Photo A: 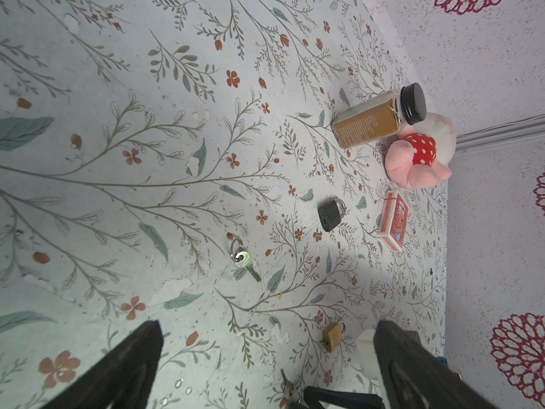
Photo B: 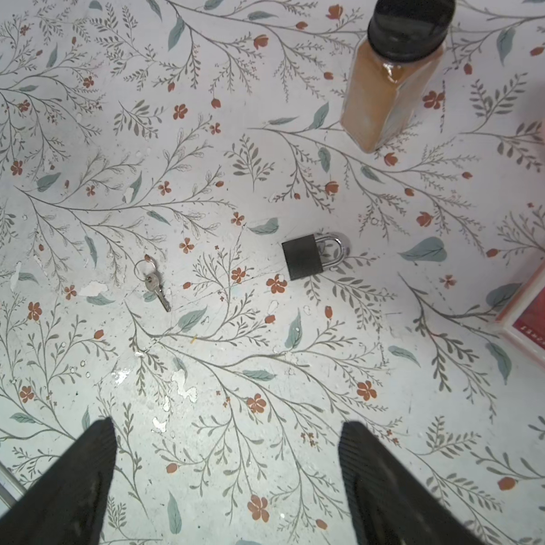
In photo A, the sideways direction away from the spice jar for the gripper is left.
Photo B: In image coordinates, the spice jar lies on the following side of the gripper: right.
